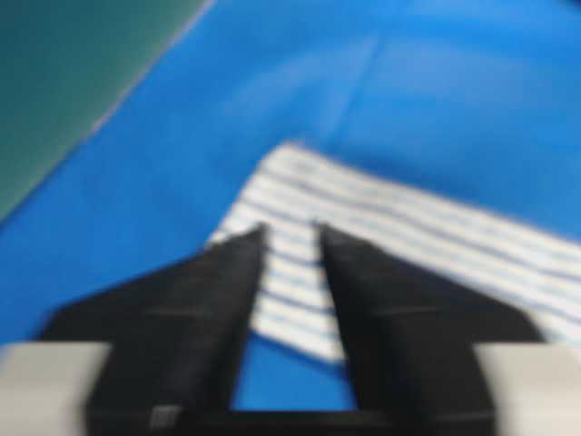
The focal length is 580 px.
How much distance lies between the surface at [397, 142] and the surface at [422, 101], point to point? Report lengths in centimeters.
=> Roughly 5.4 cm in a straight line.
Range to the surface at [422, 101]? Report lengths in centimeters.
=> It's 45.9 cm away.
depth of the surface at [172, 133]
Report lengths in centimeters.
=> About 43.3 cm.
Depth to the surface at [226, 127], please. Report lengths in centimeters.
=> It's about 43.8 cm away.
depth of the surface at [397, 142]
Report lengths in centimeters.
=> 42.9 cm, roughly.
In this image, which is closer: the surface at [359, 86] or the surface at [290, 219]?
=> The surface at [290, 219] sits closer.
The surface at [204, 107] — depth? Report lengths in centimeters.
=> Estimated at 45.1 cm.
